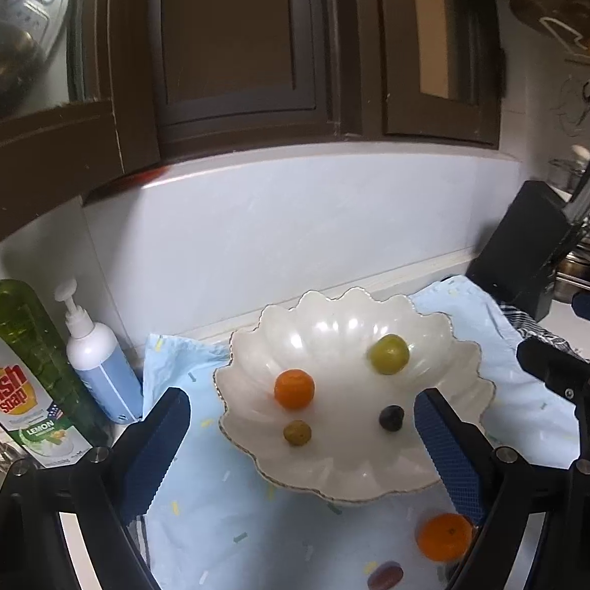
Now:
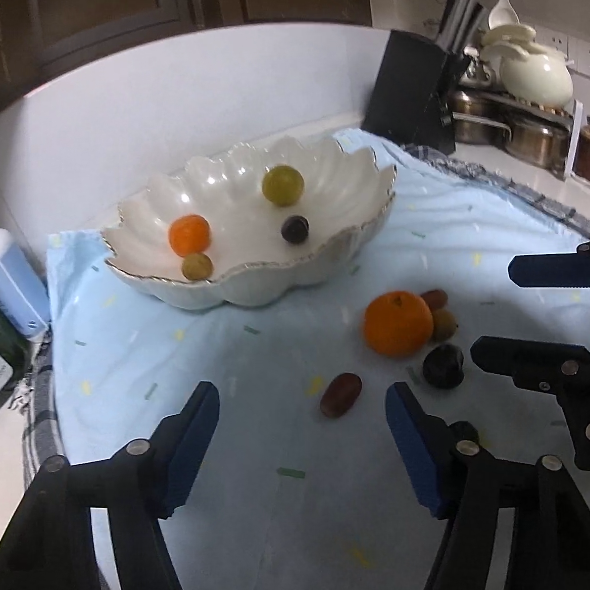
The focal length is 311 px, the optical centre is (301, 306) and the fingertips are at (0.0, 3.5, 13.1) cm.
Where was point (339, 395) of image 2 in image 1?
[384, 581]
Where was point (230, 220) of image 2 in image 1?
[333, 376]
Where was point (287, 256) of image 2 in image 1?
[378, 442]
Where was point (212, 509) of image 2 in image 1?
out of view
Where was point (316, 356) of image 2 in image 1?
[377, 544]
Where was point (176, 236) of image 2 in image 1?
[282, 390]
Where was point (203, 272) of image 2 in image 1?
[301, 440]
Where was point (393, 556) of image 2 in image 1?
out of view
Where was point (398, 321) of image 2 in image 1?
[445, 544]
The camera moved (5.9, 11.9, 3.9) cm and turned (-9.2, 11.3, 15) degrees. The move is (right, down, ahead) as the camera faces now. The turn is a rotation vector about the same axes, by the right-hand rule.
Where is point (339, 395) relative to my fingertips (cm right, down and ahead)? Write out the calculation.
Same point in image 1: (384, 581)
Lens distortion: too large to triangulate
Depth ≈ 17.7 cm
Right of the camera = (x - centre x) × depth / focal length = (339 - 301) × 17.7 / 311 = 2.2 cm
Down from the camera = (y - centre y) × depth / focal length = (395 - 306) × 17.7 / 311 = 5.1 cm
Offset = (right, down, depth) - fingertips = (2.2, 5.1, 17.7) - (0.0, 3.5, 13.1) = (2.2, 1.6, 4.6) cm
Between the fingers? no
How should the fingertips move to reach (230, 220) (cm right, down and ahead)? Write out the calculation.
Same point in image 1: (333, 376)
Lens distortion: small
Without the rotation = (333, 376) rotated by (9.2, -11.3, -15) degrees = (282, 323)
Parallax in y = 323 - 220 = 103 px
Pixels from centre = 323 - 306 = 17 px
Depth = (focal length × move down - pixels from centre × move ahead) / parallax = (311 × 11.9 - 17 × 3.9) / 103 = (3700.9 - 66.3) / 103 = 3634.6 / 103 = 35.3 cm
Right of the camera ≈ -8.5 cm
Down from the camera ≈ -10.2 cm
Offset = (right, down, depth) - fingertips = (-8.5, -10.2, 35.3) - (0.0, 3.5, 13.1) = (-8.5, -13.7, 22.2) cm
Between the fingers? no
